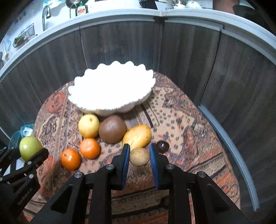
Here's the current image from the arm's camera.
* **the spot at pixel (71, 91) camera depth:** 28.2cm
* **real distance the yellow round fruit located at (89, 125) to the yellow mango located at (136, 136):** 10.5cm
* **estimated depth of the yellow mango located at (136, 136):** 21.1cm
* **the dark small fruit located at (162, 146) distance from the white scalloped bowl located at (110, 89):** 27.6cm
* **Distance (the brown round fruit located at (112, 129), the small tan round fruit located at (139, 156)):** 12.2cm
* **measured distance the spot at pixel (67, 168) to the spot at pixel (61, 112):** 21.7cm
